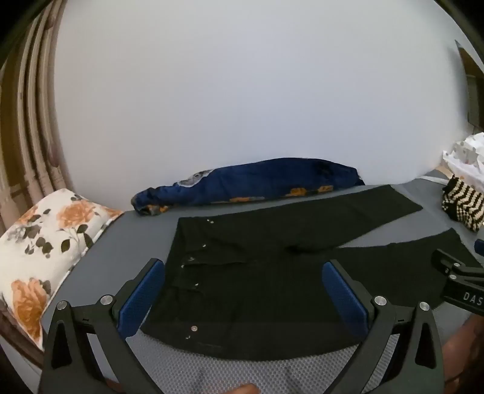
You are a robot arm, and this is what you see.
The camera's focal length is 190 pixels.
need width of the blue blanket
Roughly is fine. Looks like 12cm.
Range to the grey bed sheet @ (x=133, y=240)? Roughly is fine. Estimated at 49cm.
